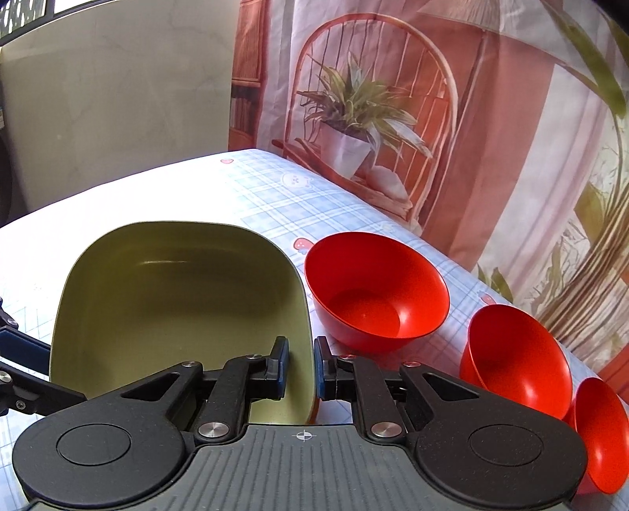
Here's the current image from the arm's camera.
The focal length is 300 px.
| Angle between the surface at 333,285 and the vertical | 29° |
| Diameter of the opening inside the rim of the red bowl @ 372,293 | 0.112 metres |
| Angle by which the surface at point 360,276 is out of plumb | 25° |
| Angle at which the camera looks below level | 37° |
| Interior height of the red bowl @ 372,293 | 0.048 metres |
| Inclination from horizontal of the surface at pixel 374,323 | 3° |
